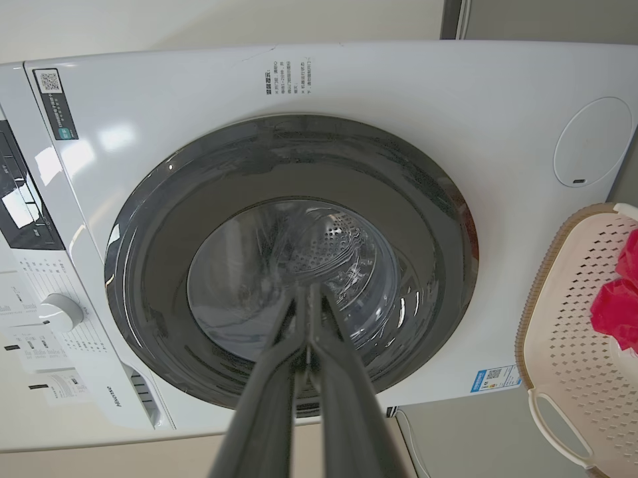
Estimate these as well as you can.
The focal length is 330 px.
Query: Can you tell how far the surface at (x=543, y=198) is from the camera? Answer in millimeters. Tell me briefly.
Result: Around 493 mm.
Query: The surface at (x=482, y=82) and the surface at (x=95, y=157): distance? Answer in millimeters. Tell me briefly.
Result: Estimated: 468 mm.
Query: Which of the two, the surface at (x=95, y=157) or the surface at (x=530, y=315), is further from the camera? Tell me briefly.
Result: the surface at (x=530, y=315)
Query: What's the z-distance of the surface at (x=313, y=54) from the camera? Answer in millimeters. Answer in a sentence.
Result: The camera is 367 mm from the surface at (x=313, y=54).
Query: Estimate the camera's range to the surface at (x=482, y=82). Answer in millimeters. Tell me briefly.
Result: Maybe 410 mm.
Query: What's the length of the vector from the surface at (x=543, y=198) to the surface at (x=549, y=111)? Answer in millimeters. Tell me briefly.
Result: Approximately 124 mm.
Query: Estimate the camera's range to the surface at (x=549, y=111). Answer in millimeters. Tell me briefly.
Result: Roughly 437 mm from the viewpoint.
Query: Along the viewing direction, how far away is the surface at (x=530, y=114)? Answer in millimeters. Answer in a sentence.
Result: The depth is 436 mm.
